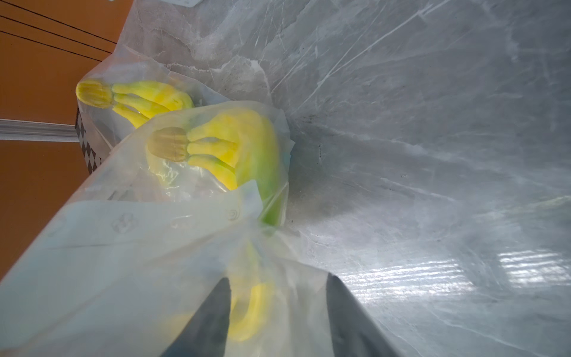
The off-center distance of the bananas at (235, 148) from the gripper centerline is 39mm left.
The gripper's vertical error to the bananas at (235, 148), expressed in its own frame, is 30mm up.
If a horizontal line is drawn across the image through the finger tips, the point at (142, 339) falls below it.
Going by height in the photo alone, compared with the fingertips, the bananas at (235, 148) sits higher.
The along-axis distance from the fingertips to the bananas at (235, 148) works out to 99mm.
